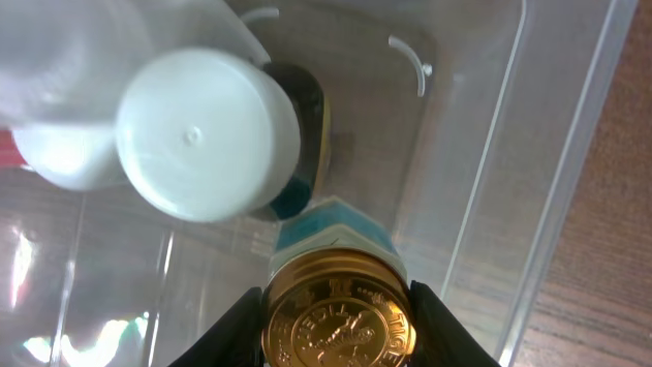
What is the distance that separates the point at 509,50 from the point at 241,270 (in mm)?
176

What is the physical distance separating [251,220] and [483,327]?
135 mm

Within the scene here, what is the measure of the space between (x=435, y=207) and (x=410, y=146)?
0.111 feet

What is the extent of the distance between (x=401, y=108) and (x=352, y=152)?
3.3cm

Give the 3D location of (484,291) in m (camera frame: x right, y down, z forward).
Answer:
(0.083, 0.056, 0.176)

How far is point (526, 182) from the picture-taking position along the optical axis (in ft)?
0.555

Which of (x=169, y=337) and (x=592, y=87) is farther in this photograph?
(x=169, y=337)

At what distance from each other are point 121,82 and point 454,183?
15.1 centimetres

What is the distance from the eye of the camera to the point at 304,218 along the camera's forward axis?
109mm

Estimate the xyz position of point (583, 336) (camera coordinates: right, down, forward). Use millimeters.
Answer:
(136, 81, 177)

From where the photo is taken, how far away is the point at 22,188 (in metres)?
0.179

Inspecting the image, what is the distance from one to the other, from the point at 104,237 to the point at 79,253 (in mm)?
18

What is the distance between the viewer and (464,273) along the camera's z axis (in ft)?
0.575

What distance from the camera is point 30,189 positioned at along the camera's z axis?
17.9 cm

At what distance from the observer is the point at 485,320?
178 mm

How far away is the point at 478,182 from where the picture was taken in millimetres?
170

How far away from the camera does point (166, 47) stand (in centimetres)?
7.2

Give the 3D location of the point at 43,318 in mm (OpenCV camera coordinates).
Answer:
(-160, 77, 187)

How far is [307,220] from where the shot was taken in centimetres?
10.5
